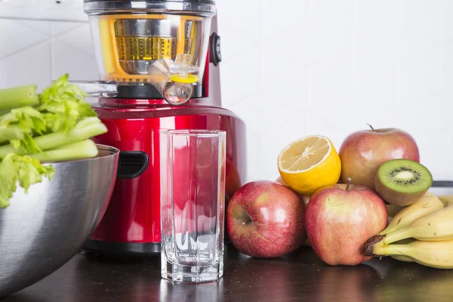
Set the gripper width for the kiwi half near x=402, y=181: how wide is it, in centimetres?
4.9cm
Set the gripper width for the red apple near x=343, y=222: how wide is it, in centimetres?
8.7cm
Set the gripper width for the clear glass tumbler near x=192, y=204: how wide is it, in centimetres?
6.2cm
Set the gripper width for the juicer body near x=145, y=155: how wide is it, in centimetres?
16.6cm
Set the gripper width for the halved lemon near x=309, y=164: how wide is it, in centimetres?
6.7cm
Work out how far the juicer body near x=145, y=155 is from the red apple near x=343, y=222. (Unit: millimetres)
215mm
